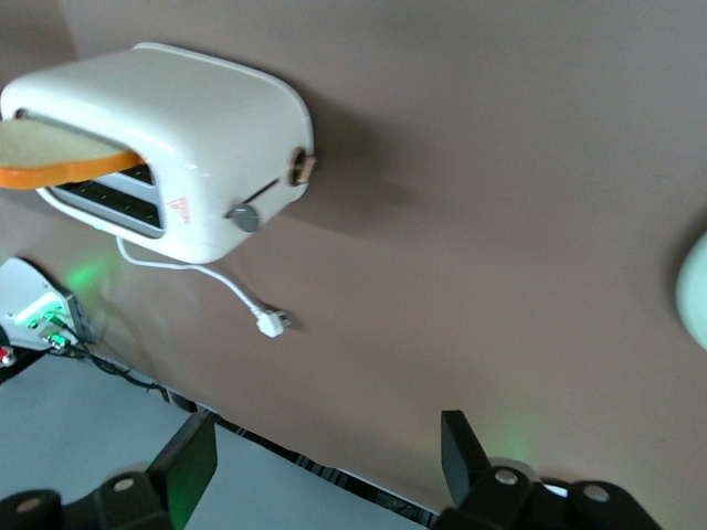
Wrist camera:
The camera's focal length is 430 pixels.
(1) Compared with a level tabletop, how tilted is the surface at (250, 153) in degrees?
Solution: 89
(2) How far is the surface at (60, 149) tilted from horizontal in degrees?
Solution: 90
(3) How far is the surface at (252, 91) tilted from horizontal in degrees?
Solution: 88
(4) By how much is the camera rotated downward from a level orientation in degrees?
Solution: 47
